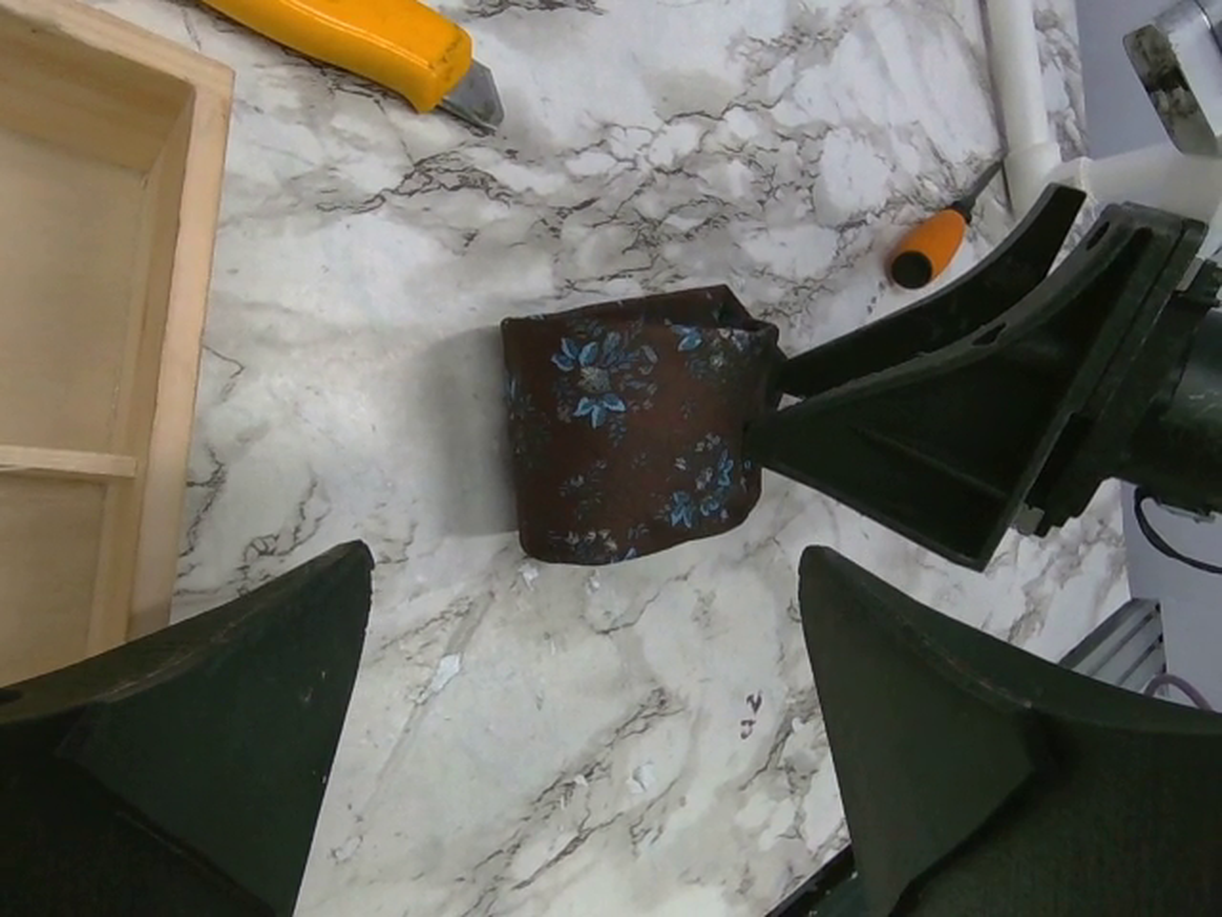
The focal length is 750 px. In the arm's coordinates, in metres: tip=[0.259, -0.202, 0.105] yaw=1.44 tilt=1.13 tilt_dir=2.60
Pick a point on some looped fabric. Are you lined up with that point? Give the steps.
Looped fabric: pixel (634, 396)
Where the gripper would land if lowered straight down: (387, 556)
Offset right in the image: about 0.044 m
Offset up in the image: about 0.044 m
Image right, in the arm's axes = (cos(yaw), sin(yaw)) = (cos(1.44), sin(1.44)) = (0.130, 0.991)
Image up, in the arm's axes = (-sin(yaw), cos(yaw)) = (-0.991, 0.130)
Move = offset right * image right + offset up * image up = 0.044 * (0.130, 0.991) + 0.044 * (-0.991, 0.130) = (-0.038, 0.049) m
Goal = tip + move = (0.259, -0.202) + (-0.038, 0.049) = (0.221, -0.153) m
Length of the move = sqrt((-0.038)^2 + 0.049^2) = 0.062 m
Lined up (within 0.02 m)? 0.062 >= 0.02, so no
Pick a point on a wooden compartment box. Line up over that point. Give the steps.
Wooden compartment box: pixel (111, 113)
Where the gripper would land if lowered straight down: (387, 556)
Offset right in the image: about -0.078 m
Offset up in the image: about 0.092 m
Image right, in the arm's axes = (cos(yaw), sin(yaw)) = (cos(1.44), sin(1.44)) = (0.130, 0.991)
Image up, in the arm's axes = (-sin(yaw), cos(yaw)) = (-0.991, 0.130)
Move = offset right * image right + offset up * image up = -0.078 * (0.130, 0.991) + 0.092 * (-0.991, 0.130) = (-0.101, -0.065) m
Goal = tip + move = (0.259, -0.202) + (-0.101, -0.065) = (0.158, -0.267) m
Length of the move = sqrt((-0.101)^2 + (-0.065)^2) = 0.120 m
Already lined up (within 0.02 m)? 0.120 >= 0.02, so no
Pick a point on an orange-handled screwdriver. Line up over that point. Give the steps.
Orange-handled screwdriver: pixel (927, 249)
Where the gripper would land if lowered straight down: (387, 556)
Offset right in the image: about 0.281 m
Offset up in the image: about 0.160 m
Image right, in the arm's axes = (cos(yaw), sin(yaw)) = (cos(1.44), sin(1.44)) = (0.130, 0.991)
Image up, in the arm's axes = (-sin(yaw), cos(yaw)) = (-0.991, 0.130)
Move = offset right * image right + offset up * image up = 0.281 * (0.130, 0.991) + 0.160 * (-0.991, 0.130) = (-0.122, 0.299) m
Goal = tip + move = (0.259, -0.202) + (-0.122, 0.299) = (0.137, 0.097) m
Length of the move = sqrt((-0.122)^2 + 0.299^2) = 0.323 m
Already lined up (within 0.02 m)? 0.323 >= 0.02, so no
